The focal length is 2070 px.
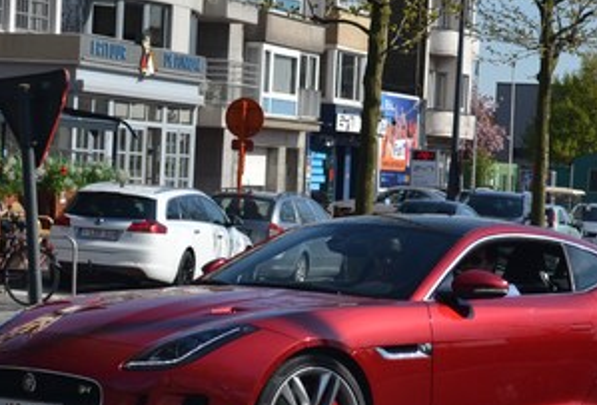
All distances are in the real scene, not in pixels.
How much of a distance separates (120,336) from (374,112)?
1238cm

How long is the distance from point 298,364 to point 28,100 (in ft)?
17.7

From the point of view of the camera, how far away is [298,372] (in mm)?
9907

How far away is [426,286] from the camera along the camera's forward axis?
10807 mm

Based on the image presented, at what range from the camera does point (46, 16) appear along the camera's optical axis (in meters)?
51.0

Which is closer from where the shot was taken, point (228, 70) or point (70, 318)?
point (70, 318)

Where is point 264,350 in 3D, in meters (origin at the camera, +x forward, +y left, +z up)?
(9.77, 0.16, -0.70)

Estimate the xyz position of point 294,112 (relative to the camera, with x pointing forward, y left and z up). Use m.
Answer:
(69.90, 0.14, 3.02)

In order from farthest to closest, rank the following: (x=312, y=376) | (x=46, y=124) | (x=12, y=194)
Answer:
1. (x=12, y=194)
2. (x=46, y=124)
3. (x=312, y=376)

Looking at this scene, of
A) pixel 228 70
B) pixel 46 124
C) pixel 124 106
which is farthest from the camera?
pixel 228 70

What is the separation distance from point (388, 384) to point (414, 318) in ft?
1.30

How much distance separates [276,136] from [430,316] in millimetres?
59735

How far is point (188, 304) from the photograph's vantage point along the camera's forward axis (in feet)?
33.4

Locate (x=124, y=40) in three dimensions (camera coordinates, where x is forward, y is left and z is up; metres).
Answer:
(53.23, 4.46, 4.15)

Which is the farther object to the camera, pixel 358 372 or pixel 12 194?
pixel 12 194

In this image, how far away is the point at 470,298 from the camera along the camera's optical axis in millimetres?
10747

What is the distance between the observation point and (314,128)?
71.4 metres

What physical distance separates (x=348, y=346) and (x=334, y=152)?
6597cm

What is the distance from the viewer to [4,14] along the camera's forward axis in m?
48.8

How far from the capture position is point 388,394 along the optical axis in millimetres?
10349

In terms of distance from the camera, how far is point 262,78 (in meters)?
67.6

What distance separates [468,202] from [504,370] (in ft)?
135

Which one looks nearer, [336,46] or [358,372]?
[358,372]
